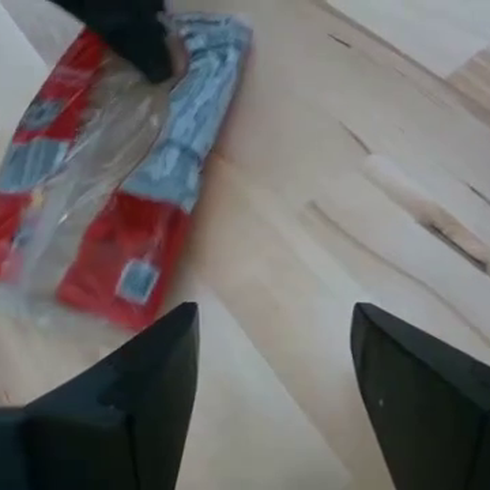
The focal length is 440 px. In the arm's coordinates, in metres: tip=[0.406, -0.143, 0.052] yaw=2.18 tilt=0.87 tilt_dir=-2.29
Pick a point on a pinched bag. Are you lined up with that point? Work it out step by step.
Pinched bag: pixel (101, 178)
Spot straight below the gripper: (307, 362)
Gap right in the image: about -0.077 m
Gap up in the image: about 0.076 m
Image right, in the arm's axes = (cos(yaw), sin(yaw)) = (cos(2.18), sin(2.18)) = (-0.572, 0.820)
Image up, in the arm's axes = (-sin(yaw), cos(yaw)) = (-0.820, -0.572)
Move = gap right * image right + gap up * image up = -0.077 * (-0.572, 0.820) + 0.076 * (-0.820, -0.572) = (-0.018, -0.107) m
New position = tip + move = (0.406, -0.143) + (-0.018, -0.107) = (0.388, -0.250) m
Distance to move = sqrt((-0.018)^2 + (-0.107)^2) = 0.109 m
Lined up (within 0.02 m)? 0.109 >= 0.02, so no
